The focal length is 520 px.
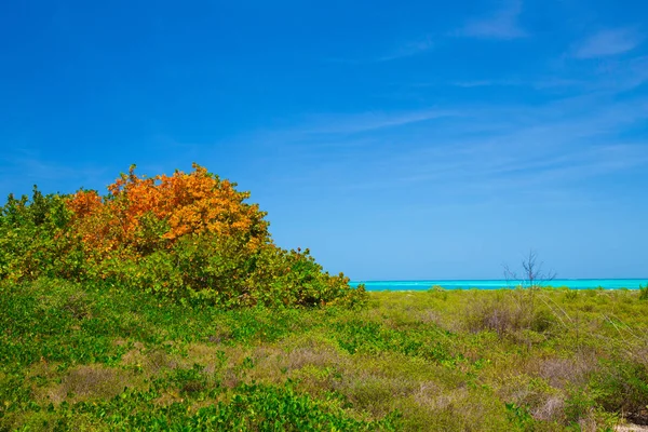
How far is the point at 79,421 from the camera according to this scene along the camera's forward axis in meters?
6.83

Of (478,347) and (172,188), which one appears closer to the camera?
(478,347)

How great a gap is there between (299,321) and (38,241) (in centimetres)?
1130

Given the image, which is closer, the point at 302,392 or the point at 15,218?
the point at 302,392

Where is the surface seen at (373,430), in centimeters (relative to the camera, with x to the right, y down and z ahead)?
(64, 281, 676)

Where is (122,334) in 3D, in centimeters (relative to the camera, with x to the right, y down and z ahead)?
(-483, 284, 1239)

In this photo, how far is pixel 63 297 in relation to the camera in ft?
47.8

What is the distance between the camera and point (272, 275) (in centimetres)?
1986

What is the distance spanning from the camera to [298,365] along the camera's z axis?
392 inches

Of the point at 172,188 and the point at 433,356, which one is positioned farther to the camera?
the point at 172,188

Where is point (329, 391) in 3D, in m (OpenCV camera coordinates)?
(0.10, 2.83, 8.33)

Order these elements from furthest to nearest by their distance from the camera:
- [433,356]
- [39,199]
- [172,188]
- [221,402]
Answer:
[39,199] → [172,188] → [433,356] → [221,402]

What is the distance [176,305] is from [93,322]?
497cm

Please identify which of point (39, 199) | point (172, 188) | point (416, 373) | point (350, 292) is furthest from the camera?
point (39, 199)

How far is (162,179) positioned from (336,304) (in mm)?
11365

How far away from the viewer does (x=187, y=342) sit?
1191 cm

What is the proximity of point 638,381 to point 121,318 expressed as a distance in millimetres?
11778

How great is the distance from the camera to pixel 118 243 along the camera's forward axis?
2319 centimetres

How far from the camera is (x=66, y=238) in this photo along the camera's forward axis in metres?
21.3

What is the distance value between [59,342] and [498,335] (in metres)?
10.9

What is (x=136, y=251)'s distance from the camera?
23.0 meters

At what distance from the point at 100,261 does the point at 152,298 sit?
5.48 metres

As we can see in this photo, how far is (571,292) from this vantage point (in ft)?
73.7
